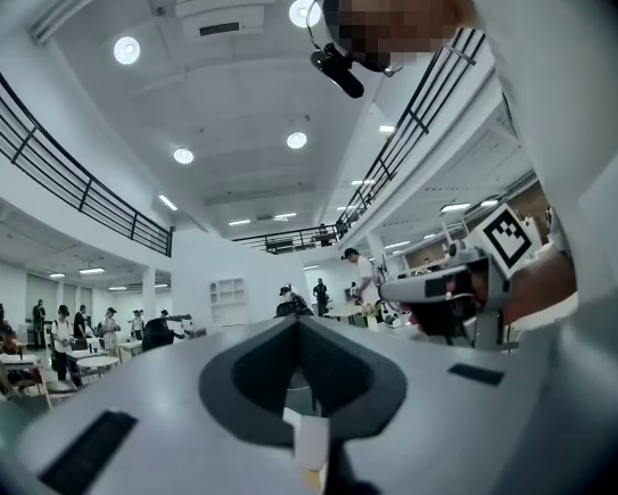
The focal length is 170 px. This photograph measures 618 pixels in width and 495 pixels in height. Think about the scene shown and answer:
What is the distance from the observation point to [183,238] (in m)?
4.467

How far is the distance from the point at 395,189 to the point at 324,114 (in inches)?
131.01

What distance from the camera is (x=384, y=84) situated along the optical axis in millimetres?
2601

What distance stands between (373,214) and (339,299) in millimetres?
4147

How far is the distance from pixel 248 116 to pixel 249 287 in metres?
4.727

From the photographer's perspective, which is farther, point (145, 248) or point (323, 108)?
point (323, 108)

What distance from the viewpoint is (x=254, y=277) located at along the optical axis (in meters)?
4.437

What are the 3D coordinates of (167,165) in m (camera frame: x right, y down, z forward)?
(-4.613, -2.625, 4.228)

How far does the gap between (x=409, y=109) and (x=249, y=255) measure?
4890 millimetres

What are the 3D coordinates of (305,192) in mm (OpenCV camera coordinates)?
(-154, -2646, 8038)

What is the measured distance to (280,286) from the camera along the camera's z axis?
4525mm

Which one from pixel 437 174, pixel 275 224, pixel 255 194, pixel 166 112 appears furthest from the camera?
pixel 275 224

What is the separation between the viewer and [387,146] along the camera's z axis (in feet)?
10.294

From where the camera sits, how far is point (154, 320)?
1.202 meters

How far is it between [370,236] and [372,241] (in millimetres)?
172

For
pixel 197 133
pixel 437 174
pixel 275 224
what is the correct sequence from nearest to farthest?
pixel 437 174 < pixel 197 133 < pixel 275 224

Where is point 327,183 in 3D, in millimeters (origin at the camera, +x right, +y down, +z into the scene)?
(778, -2657, 6860)

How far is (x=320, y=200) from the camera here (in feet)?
27.313

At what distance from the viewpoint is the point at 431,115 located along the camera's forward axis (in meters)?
1.994

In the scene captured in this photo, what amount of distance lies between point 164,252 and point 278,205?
5637mm

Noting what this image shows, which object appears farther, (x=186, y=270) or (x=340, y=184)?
(x=340, y=184)

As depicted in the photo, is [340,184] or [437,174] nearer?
[437,174]

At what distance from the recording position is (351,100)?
3431 mm
